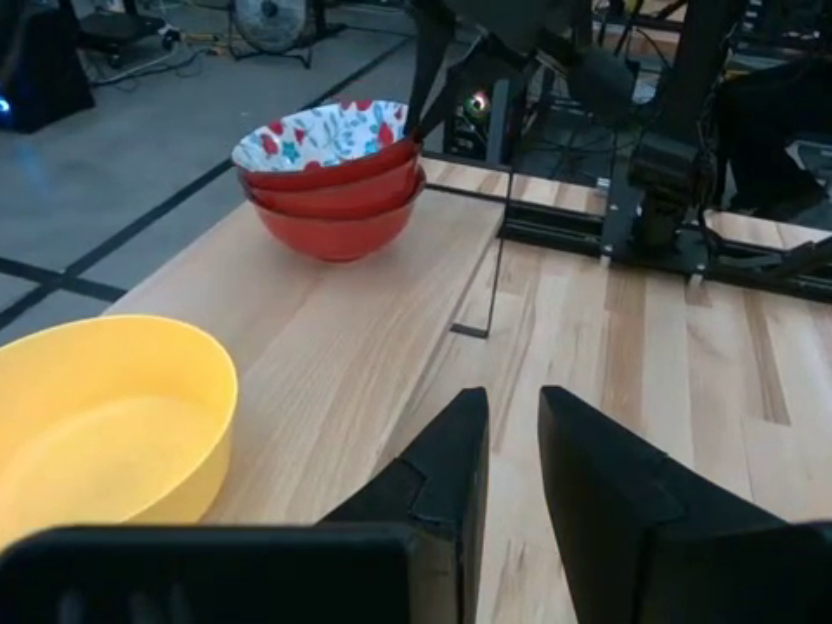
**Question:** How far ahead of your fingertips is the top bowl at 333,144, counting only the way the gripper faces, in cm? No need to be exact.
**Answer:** 32 cm

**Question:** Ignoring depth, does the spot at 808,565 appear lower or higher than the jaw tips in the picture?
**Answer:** lower

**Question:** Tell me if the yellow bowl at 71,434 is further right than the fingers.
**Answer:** nope

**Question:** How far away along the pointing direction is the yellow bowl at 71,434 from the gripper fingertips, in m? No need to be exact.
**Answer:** 0.12 m

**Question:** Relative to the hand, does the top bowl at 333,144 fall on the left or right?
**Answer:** left

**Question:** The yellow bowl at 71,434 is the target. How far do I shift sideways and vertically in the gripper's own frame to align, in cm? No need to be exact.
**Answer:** 19 cm left, 8 cm down

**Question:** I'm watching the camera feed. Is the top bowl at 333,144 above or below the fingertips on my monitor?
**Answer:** above

